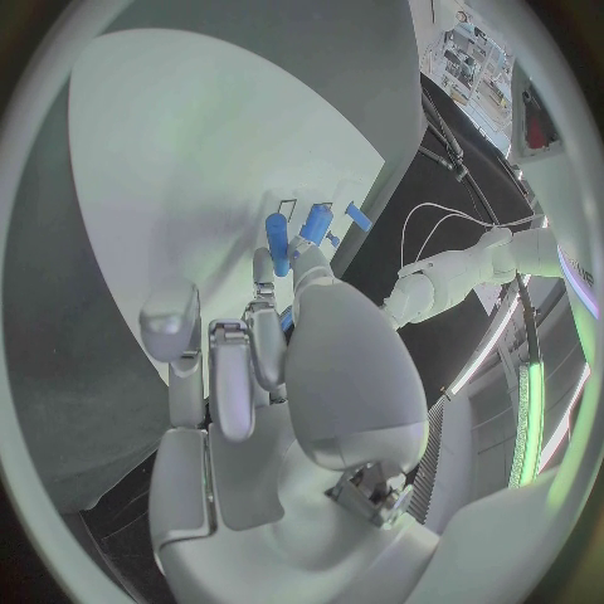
**Question:** Tell me the distance from the camera to the surface at (420,297).
**Answer:** 298 mm

**Question:** Need the closer of the surface at (222,200) and the surface at (340,196) to the camera.
**Answer:** the surface at (222,200)

**Question:** The surface at (315,229) is how far from the camera?
**Answer:** 148 mm

**Question:** Distance, the surface at (428,222) to the surface at (340,196)?
**Answer:** 627 mm

**Question:** Would you say the surface at (369,248) or the surface at (428,222) is farther from the camera?
**Answer:** the surface at (369,248)

**Question:** I'd like the distance from the camera to the surface at (364,167).
**Answer:** 204 mm

